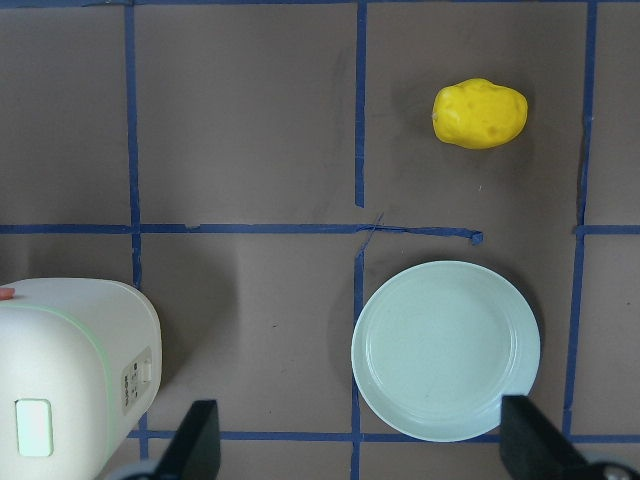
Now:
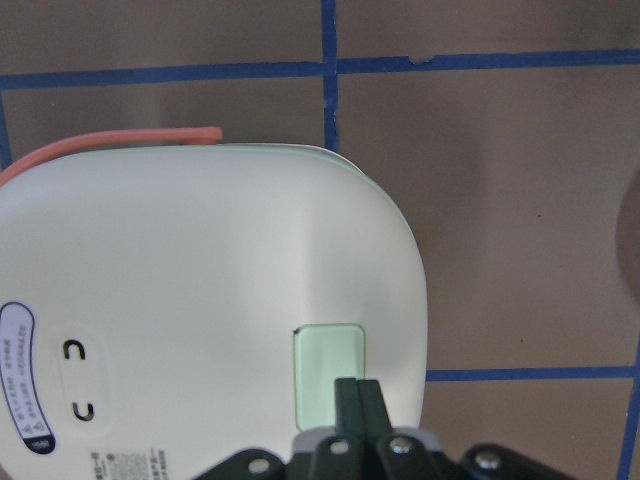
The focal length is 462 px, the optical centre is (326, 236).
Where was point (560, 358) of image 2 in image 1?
[297, 425]
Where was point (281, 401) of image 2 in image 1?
[10, 437]
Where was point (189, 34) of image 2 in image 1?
[49, 206]
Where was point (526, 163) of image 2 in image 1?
[263, 292]
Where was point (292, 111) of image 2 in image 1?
[112, 254]
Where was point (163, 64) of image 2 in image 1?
[32, 223]
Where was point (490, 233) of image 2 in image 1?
[243, 336]
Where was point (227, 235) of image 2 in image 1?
out of view
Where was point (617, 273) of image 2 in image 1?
[330, 367]
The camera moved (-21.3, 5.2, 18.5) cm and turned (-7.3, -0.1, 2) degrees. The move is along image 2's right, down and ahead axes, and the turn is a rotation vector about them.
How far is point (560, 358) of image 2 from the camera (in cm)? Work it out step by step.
Match in image 1: (297, 425)
Lens distortion: small
Without the rotation = (297, 425) rotated by (7.3, 0.1, -2) degrees = (304, 360)
Disparity in x = 304 - 560 = -256 px
Pixels from centre = 304 - 326 = -22 px
Depth = (focal length * move right - pixels from centre * move ahead) / disparity = (462 * (-21.3) - (-22) * 18.5) / (-256) = (-9840.6 - (-407)) / (-256) = -9433.6 / (-256) = 36.9 cm
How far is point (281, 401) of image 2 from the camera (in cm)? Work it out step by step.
Match in image 1: (10, 437)
Lens distortion: small
Without the rotation = (10, 437) rotated by (7.3, 0.1, -2) degrees = (32, 380)
Disparity in x = 32 - 281 = -249 px
Pixels from centre = 32 - 326 = -294 px
Depth = (focal length * move right - pixels from centre * move ahead) / disparity = (462 * (-21.3) - (-294) * 18.5) / (-249) = (-9840.6 - (-5439)) / (-249) = -4401.6 / (-249) = 17.7 cm
